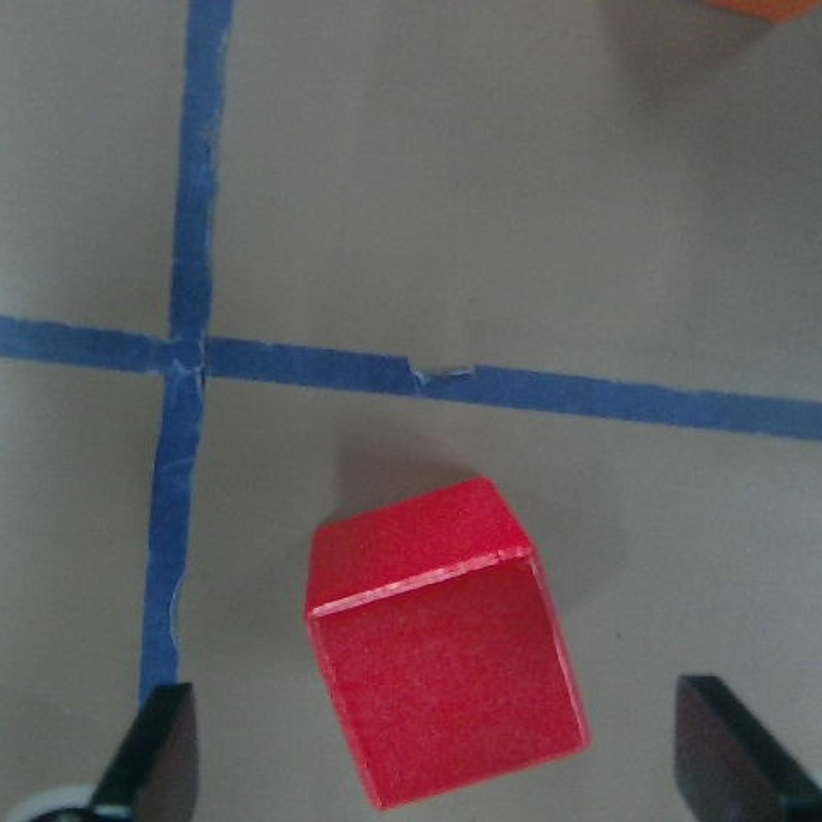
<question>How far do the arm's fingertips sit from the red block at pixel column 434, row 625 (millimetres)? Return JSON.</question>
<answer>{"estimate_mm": 15}</answer>
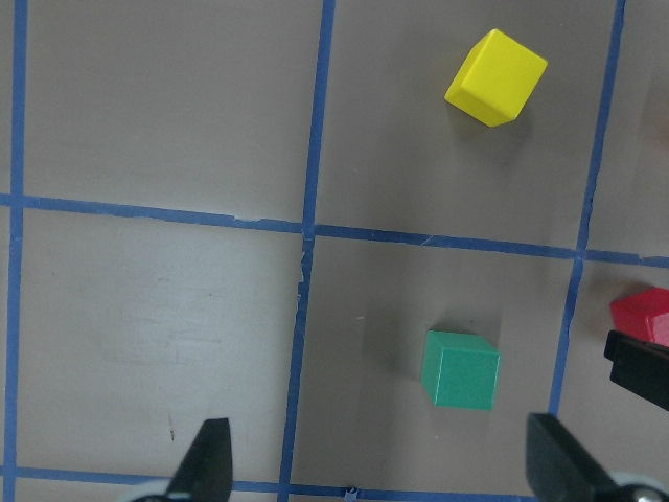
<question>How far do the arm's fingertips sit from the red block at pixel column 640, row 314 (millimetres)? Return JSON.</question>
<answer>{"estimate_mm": 342}</answer>
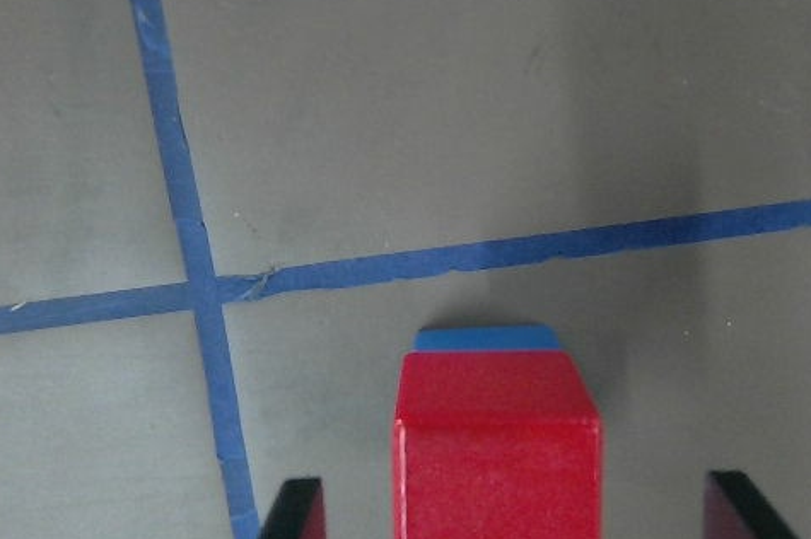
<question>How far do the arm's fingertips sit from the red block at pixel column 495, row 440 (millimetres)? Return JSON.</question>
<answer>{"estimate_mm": 25}</answer>
